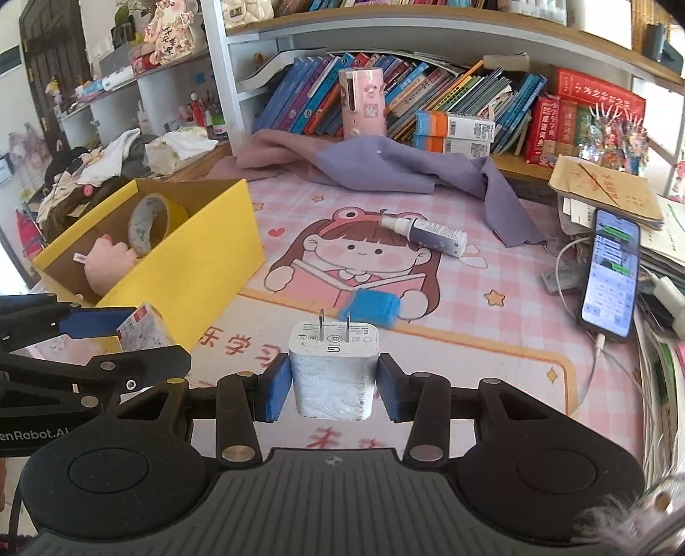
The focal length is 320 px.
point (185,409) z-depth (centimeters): 7.6
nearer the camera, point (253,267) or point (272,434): point (272,434)
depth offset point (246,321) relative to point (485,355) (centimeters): 6.3
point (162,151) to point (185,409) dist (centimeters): 64.4
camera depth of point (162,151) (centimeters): 55.0
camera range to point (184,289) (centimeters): 29.0
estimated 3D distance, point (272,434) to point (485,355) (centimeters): 20.6
